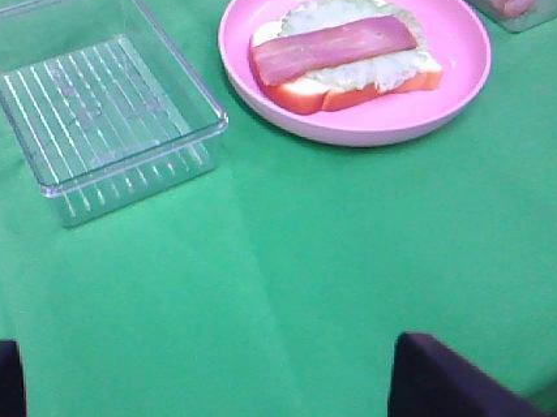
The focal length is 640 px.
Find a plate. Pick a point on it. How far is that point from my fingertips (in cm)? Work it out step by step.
Where the fingertips would meet: pixel (204, 381), depth ≈ 12.1 cm
Plate: pixel (394, 117), depth ≈ 49.3 cm
Ahead = object depth - fingertip depth = 49.3 - 12.1 = 37.2 cm
Right of the fingertips ≈ 14.5 cm
Down from the fingertips ≈ -10.4 cm
Straight-line distance = √(ahead² + right² + down²) = √(37.2² + 14.5² + (-10.4)²) = 41.3 cm
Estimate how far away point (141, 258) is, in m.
0.424
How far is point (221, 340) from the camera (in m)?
0.389
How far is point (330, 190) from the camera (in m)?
0.457
